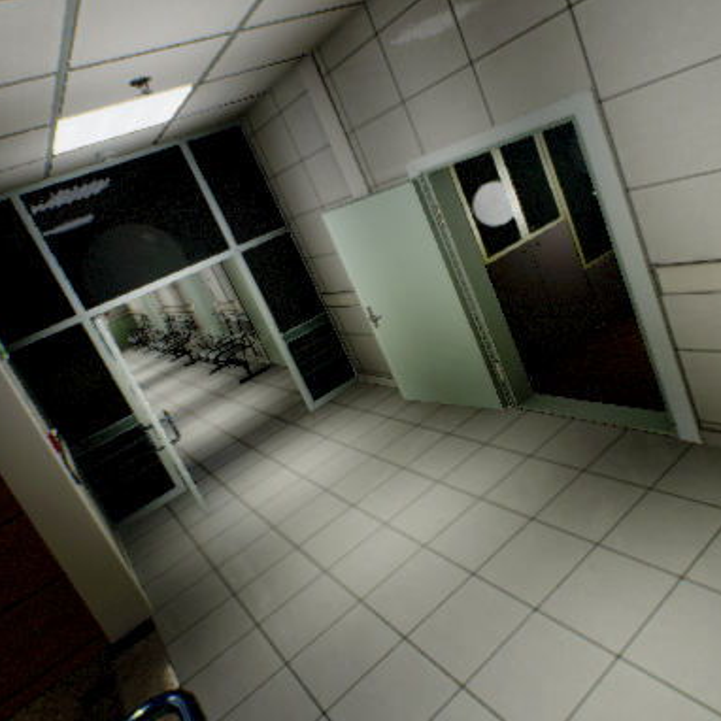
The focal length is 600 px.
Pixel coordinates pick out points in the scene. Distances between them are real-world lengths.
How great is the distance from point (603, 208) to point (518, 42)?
1045mm

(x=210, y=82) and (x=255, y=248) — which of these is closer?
(x=210, y=82)

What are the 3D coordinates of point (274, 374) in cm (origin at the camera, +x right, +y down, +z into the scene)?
(-127, 18, 965)

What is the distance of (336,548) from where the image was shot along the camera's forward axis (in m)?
4.32

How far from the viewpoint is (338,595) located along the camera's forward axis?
384 centimetres

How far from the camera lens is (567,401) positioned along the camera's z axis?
183 inches

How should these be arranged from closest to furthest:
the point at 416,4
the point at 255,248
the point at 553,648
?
the point at 553,648, the point at 416,4, the point at 255,248

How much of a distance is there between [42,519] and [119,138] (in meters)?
3.11

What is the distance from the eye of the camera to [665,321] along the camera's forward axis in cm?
327

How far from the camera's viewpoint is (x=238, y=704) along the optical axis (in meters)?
3.40

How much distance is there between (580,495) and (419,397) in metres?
2.52

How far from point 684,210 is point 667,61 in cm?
73

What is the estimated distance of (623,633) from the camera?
262 cm

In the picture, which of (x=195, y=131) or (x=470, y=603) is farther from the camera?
(x=195, y=131)

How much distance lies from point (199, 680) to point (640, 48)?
4109 mm

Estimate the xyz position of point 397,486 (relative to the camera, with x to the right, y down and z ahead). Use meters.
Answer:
(0.31, 0.95, 4.72)

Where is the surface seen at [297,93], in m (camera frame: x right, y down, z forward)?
(-0.55, -2.43, 5.40)

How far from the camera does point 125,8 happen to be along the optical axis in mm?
2751

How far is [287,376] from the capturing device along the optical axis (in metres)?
9.20

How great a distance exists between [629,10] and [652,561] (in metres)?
2.64

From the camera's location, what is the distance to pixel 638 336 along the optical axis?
5178mm

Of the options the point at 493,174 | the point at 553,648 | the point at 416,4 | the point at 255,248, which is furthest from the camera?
the point at 255,248

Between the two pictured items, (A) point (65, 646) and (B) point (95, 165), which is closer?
(A) point (65, 646)
